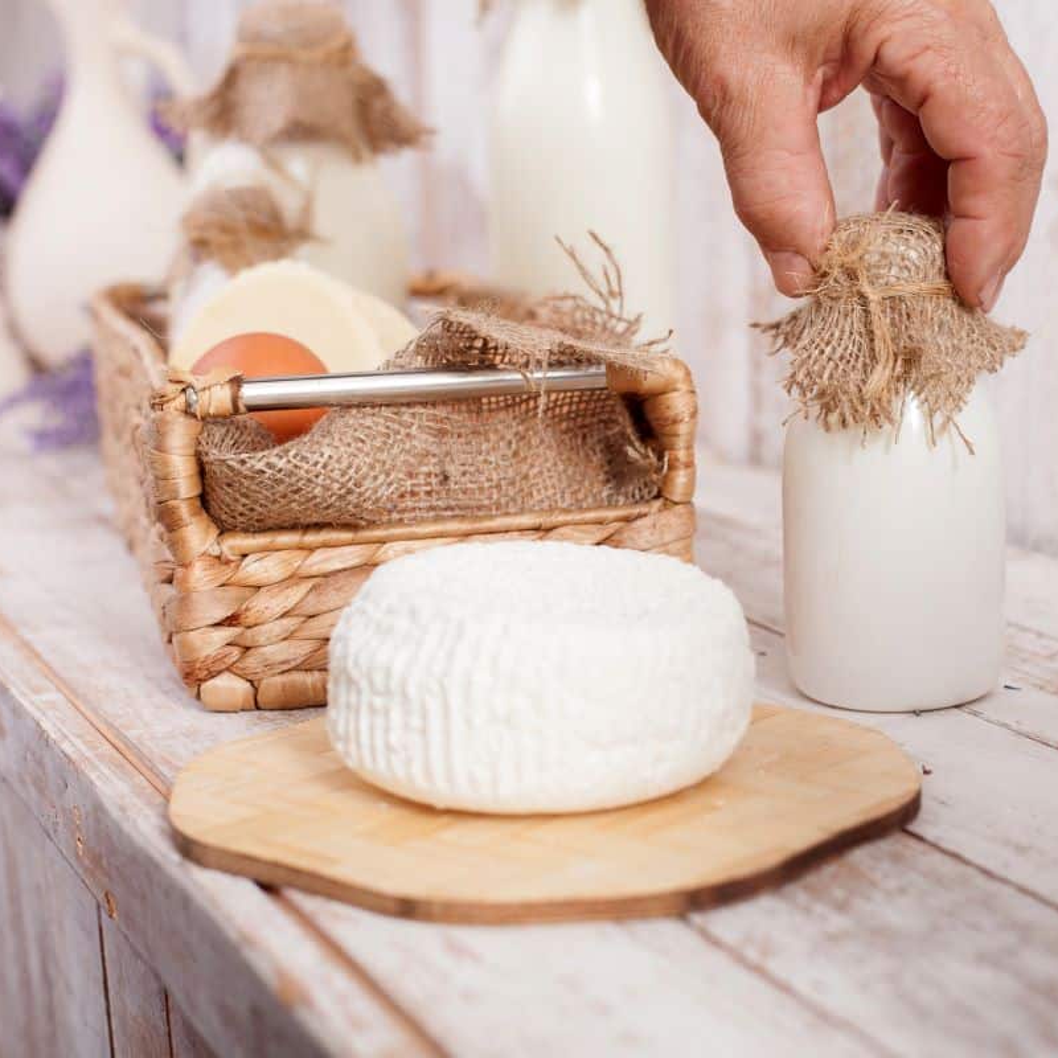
Query: Find the distance between the white milk bottle at (892, 478) and the camera. (in m) No need to be exact. Format: JSON
Result: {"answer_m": 0.81}
Query: Camera distance of the stainless steel rod? (in m) No need to be exact. Format: JSON
Result: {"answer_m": 0.84}
Query: what is distance of pixel (599, 380) to the camera
(in m) No need to be exact. Format: JSON
Result: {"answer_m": 0.86}
